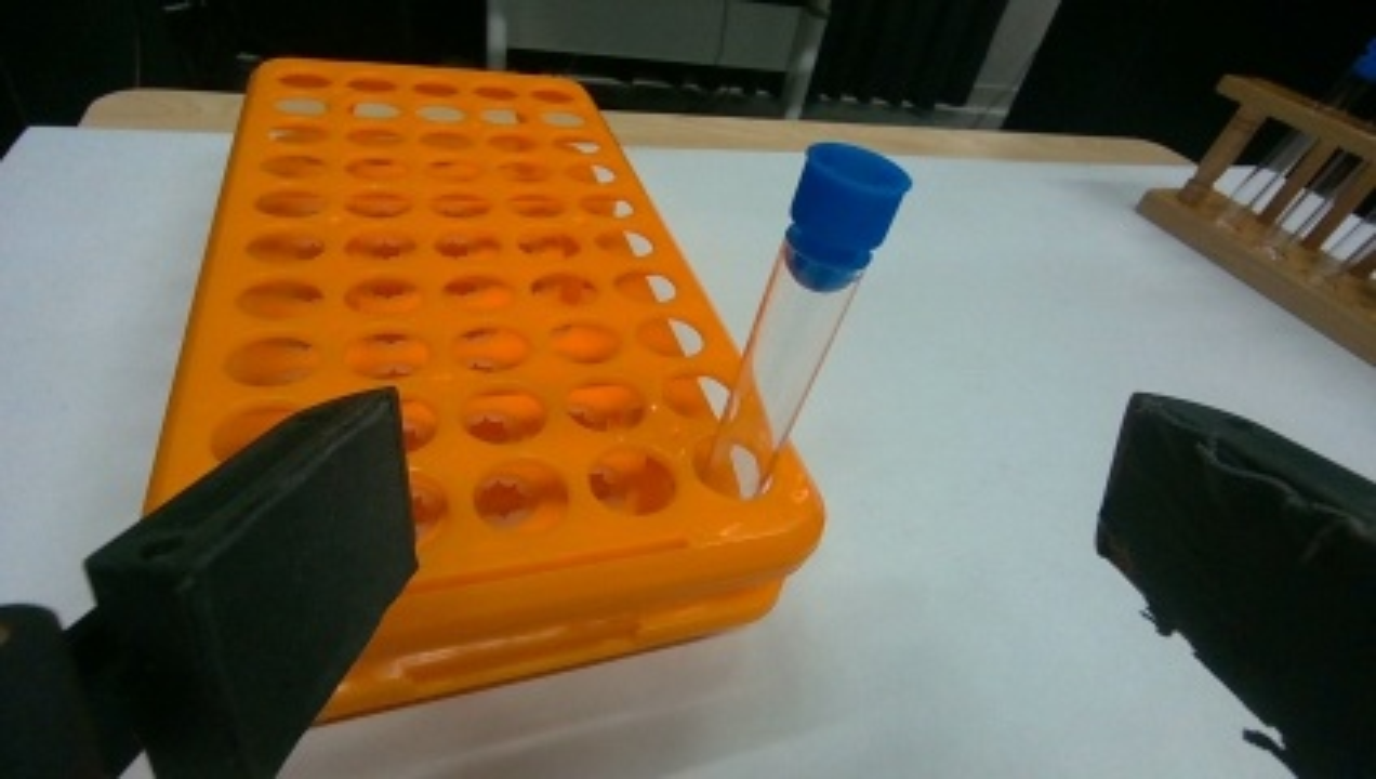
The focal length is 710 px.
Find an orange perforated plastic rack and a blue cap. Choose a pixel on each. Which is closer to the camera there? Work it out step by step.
Orange perforated plastic rack: at (442, 254), depth ~ 20.1 cm
Blue cap: at (851, 186), depth ~ 10.3 cm
Compare the depths: 10.3 < 20.1
Answer: blue cap
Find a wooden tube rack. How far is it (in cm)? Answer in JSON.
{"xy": [1315, 284], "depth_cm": 37.8}
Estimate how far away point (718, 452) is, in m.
0.148
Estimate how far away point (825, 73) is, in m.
2.308
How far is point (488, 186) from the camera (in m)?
0.224
